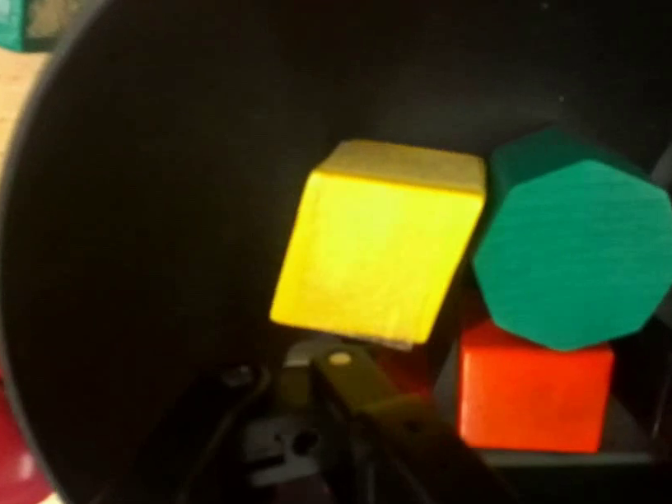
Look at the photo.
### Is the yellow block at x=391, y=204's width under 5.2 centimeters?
Yes

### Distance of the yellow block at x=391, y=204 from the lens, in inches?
4.6 inches

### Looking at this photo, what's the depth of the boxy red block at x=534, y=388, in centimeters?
13.6 centimeters

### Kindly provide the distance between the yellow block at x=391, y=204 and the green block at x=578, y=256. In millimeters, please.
38 millimeters

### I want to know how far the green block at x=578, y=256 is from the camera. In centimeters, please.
11.9 centimeters

